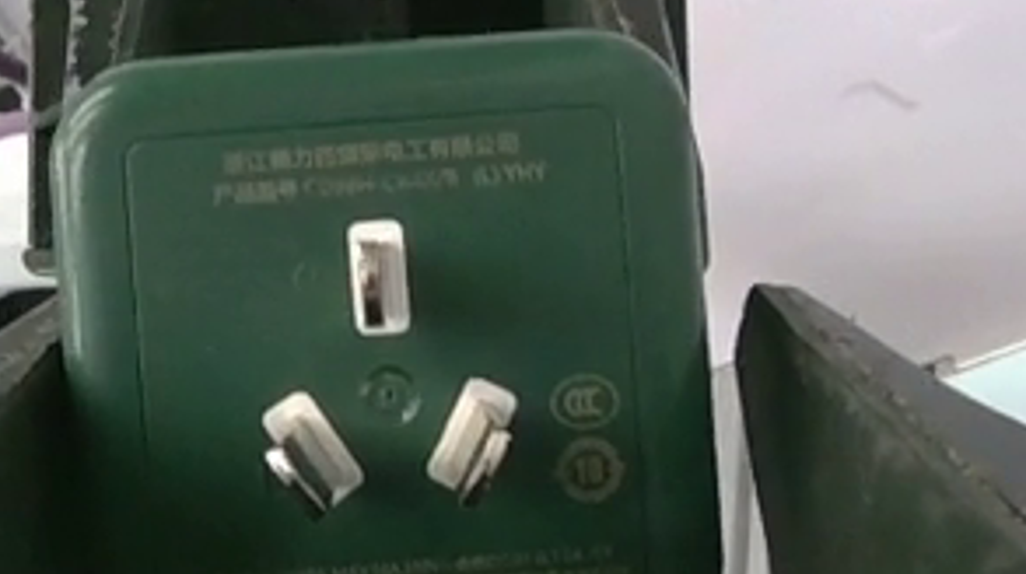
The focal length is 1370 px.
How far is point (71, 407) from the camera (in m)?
0.118
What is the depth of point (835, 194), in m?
0.733
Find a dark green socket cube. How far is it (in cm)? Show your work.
Pixel: (530, 159)
Edge pixels: (70, 386), (706, 342)
Size in pixels = √((706 − 70)² + (386 − 342)²) = 638 px
True size ≈ 5.5 cm
Distance from the camera = focal length × true size / size in pixels = 1370 × 5.5 / 638 = 11.8 cm
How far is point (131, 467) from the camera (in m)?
0.116
